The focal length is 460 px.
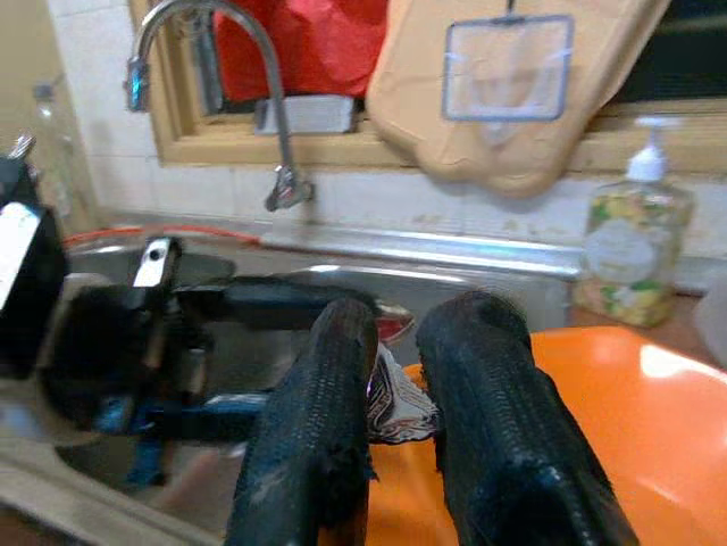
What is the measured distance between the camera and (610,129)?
0.518m

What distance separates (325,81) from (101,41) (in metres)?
0.433

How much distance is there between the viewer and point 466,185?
58.7 cm

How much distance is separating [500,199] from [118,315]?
49.8cm

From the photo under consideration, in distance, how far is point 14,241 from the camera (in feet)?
0.396

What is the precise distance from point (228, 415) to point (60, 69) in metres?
0.934

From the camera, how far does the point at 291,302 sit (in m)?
0.172

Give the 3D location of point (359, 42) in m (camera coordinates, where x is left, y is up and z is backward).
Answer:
(0.005, 0.309, -0.619)

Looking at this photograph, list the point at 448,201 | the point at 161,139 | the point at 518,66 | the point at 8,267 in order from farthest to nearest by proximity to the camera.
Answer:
the point at 161,139 → the point at 448,201 → the point at 518,66 → the point at 8,267

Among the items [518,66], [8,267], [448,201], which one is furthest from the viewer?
[448,201]

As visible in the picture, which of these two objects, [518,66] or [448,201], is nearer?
[518,66]

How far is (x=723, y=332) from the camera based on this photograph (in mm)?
370

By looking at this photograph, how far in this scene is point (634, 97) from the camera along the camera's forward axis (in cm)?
52.2

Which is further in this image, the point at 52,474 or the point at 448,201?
the point at 448,201

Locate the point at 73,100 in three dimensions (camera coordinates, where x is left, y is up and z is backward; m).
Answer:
(0.546, 0.319, -0.855)

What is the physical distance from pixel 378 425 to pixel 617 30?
54.1cm

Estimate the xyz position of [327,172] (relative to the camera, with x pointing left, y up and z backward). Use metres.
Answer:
(0.052, 0.143, -0.673)

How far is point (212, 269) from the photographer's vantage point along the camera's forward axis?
0.672 metres

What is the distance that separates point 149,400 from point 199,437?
0.072ft

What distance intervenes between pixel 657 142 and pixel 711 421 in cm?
26.2

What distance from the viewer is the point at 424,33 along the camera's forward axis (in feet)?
1.792

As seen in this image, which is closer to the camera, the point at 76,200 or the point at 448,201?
the point at 448,201

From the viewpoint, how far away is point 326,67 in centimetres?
65.1
